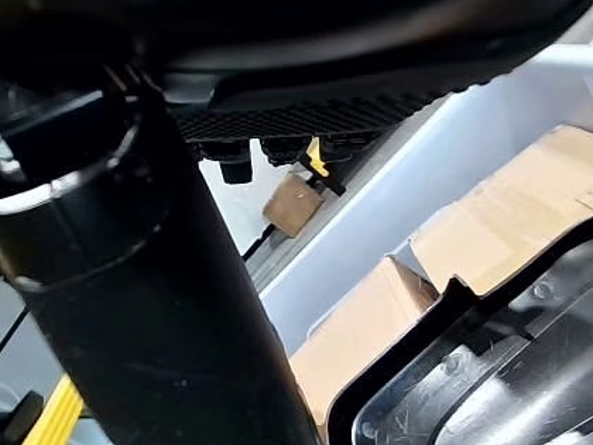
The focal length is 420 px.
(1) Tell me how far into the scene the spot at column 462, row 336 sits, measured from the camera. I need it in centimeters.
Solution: Approx. 32.0 centimeters.
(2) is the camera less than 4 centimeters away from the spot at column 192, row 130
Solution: No.
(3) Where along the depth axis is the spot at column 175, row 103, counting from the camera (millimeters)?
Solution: Approx. 60 millimeters.
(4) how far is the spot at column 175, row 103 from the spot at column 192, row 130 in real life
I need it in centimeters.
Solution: Approx. 1.4 centimeters.
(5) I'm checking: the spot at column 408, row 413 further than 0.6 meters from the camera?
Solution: No.
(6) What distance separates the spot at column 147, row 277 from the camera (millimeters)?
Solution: Approx. 54 millimeters.
